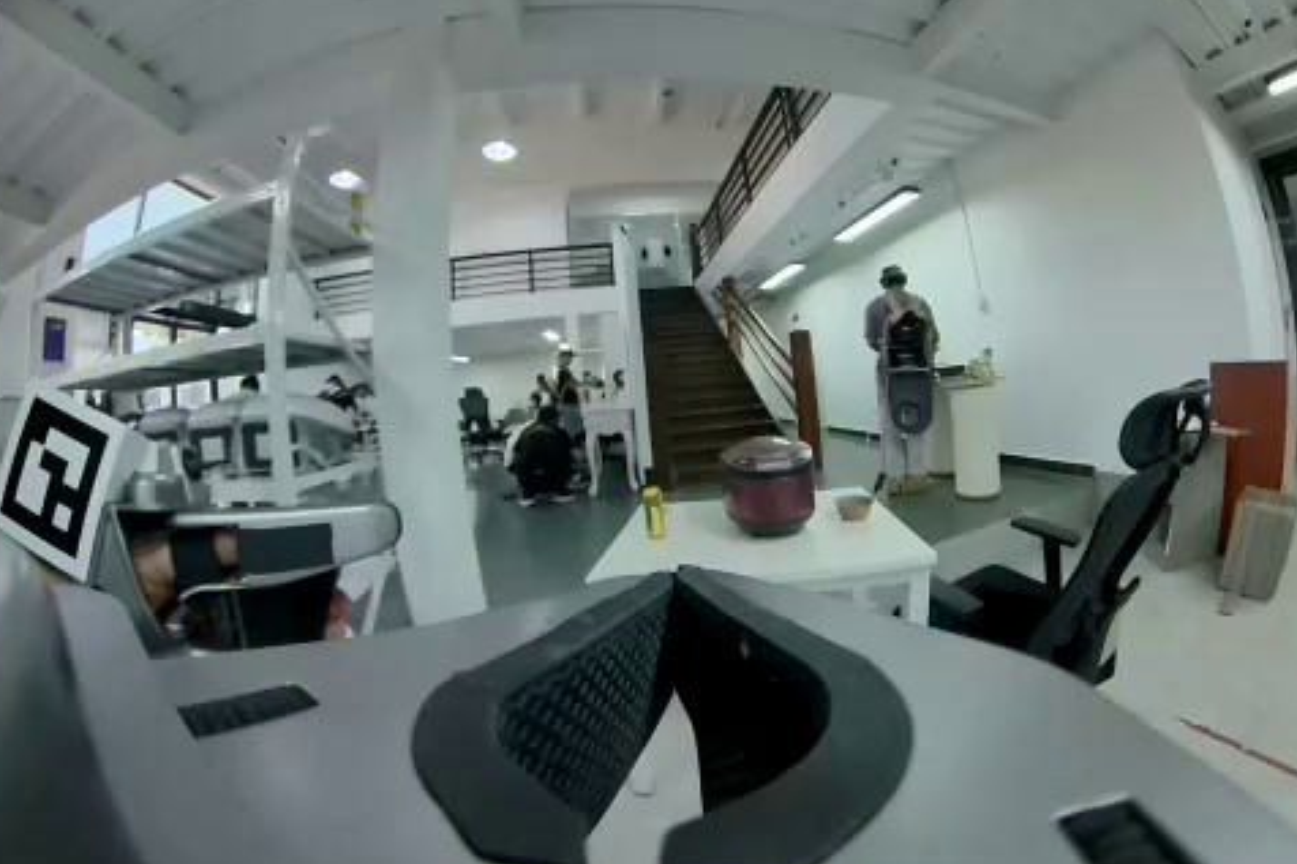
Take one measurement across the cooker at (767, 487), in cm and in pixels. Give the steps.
Physical size ~ 23.1 cm
Edges: (723, 487), (813, 487)
Size in pixels = 813 - 723 = 90 px
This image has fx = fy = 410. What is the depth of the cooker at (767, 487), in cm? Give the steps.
Distance from the camera = focal length * physical size / size in pixels = 410 * 23.1 / 90 = 105.2 cm
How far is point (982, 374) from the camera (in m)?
2.150
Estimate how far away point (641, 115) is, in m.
7.374
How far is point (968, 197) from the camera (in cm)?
284.4
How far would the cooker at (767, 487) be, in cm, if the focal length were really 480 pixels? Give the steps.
Distance from the camera = focal length * physical size / size in pixels = 480 * 23.1 / 90 = 123.2 cm
